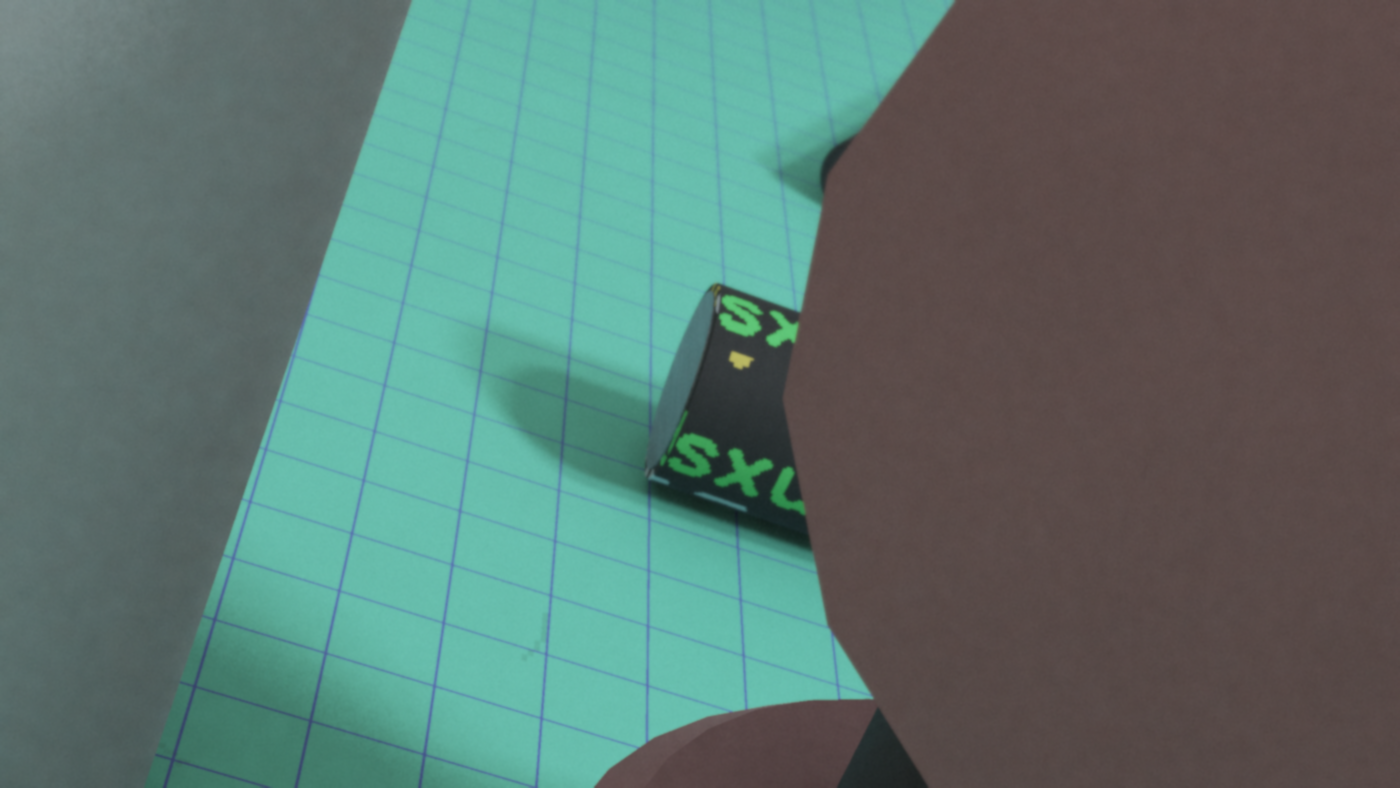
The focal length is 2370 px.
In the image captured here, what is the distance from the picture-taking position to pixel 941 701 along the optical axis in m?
0.139

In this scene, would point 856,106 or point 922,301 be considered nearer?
point 922,301

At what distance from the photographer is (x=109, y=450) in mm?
171

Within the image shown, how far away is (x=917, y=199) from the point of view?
134mm

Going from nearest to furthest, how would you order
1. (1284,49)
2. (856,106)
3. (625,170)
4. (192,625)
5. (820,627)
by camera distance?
(1284,49) < (192,625) < (820,627) < (625,170) < (856,106)

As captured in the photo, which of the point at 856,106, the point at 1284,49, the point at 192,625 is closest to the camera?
the point at 1284,49

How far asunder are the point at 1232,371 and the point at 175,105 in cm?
7.2

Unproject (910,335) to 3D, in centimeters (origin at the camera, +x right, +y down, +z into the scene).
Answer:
(1.2, -0.3, 13.6)

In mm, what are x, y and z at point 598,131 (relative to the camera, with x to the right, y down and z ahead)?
(-17, -43, 391)

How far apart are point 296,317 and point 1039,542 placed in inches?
2.95

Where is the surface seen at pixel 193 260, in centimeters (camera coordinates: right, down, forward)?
(-3.5, -0.9, 16.6)

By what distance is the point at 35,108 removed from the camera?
151 mm

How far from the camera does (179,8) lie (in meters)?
0.152

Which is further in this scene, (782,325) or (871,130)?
(782,325)

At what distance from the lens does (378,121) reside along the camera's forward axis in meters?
0.361

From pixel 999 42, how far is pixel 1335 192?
2.0 cm

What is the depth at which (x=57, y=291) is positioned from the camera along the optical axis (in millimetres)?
160

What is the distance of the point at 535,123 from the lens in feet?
1.260

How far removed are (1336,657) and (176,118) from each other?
8.2 cm

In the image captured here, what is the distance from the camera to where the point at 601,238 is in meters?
0.355

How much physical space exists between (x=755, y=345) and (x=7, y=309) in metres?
0.136

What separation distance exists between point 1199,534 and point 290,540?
0.484ft

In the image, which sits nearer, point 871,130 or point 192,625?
point 871,130
